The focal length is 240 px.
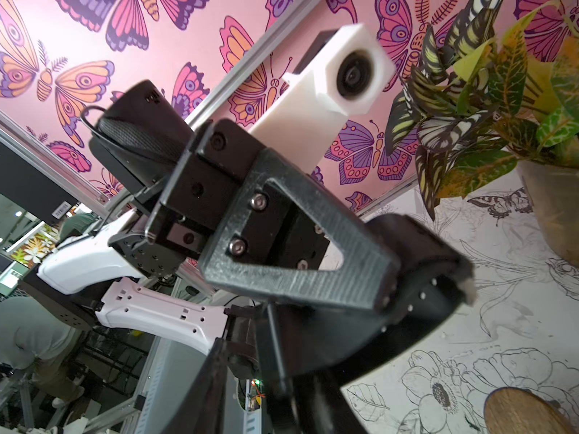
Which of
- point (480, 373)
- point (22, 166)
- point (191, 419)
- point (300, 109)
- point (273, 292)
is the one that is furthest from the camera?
point (22, 166)

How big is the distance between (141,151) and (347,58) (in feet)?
0.456

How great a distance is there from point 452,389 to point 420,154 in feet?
0.862

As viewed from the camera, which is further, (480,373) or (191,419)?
(480,373)

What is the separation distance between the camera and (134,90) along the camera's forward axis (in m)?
0.151

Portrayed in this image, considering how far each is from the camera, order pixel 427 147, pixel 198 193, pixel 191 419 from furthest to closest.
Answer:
1. pixel 427 147
2. pixel 198 193
3. pixel 191 419

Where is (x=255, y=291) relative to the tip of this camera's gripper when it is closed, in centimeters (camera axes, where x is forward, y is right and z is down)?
(-0.7, -0.2, -2.4)

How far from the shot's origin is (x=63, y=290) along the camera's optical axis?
1.030 feet

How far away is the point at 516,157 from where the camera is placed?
0.229m

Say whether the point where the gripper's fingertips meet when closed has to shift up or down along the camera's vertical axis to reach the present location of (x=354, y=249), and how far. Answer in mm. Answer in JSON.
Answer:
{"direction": "up", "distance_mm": 40}

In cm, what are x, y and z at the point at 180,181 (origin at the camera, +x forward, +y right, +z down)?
(10.6, -5.0, -1.5)

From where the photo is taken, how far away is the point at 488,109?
0.221 meters

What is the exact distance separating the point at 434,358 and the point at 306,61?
368mm

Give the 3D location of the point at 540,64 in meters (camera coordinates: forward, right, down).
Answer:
(0.234, 0.213, -0.122)

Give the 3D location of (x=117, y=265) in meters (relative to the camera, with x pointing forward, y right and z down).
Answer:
(0.273, -0.208, 0.054)

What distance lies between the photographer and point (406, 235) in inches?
2.89

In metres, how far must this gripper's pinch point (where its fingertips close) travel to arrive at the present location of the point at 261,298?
0.021

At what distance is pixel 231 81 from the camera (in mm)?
462

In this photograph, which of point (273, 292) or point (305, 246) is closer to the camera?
point (273, 292)

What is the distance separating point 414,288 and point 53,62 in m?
0.699

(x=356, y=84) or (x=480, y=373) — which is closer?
(x=356, y=84)

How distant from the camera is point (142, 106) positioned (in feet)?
0.506

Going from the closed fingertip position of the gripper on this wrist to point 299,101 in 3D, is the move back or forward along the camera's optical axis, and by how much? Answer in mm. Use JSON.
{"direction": "forward", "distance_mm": 37}

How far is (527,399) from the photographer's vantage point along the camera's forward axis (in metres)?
0.215

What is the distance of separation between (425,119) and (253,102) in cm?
35.2

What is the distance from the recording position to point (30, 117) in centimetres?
47.8
